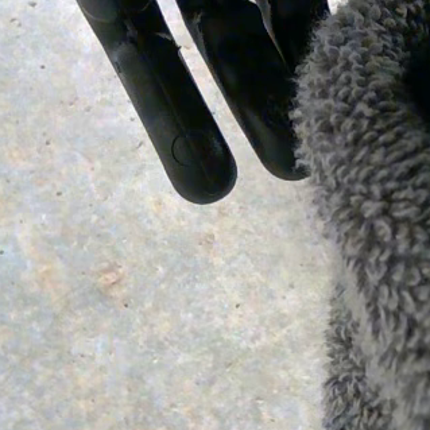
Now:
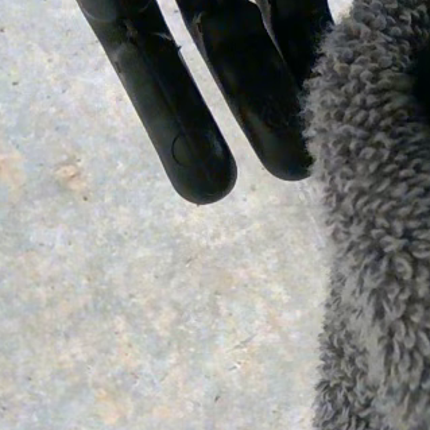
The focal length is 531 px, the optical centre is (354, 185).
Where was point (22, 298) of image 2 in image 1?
[62, 414]
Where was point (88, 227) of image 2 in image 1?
[128, 334]
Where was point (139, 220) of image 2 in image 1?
[179, 324]
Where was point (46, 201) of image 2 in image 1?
[87, 310]
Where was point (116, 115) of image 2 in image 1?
[155, 218]
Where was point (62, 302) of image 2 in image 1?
[103, 416]
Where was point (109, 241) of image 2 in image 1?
[150, 349]
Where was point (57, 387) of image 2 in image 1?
out of view
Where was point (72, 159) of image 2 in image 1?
[113, 266]
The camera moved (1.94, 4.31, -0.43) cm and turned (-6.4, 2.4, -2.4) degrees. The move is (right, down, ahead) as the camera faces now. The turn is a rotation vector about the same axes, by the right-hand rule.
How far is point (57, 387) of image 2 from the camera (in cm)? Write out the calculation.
In image 1: out of view, so can't triangulate
Depth ≈ 56.6 cm
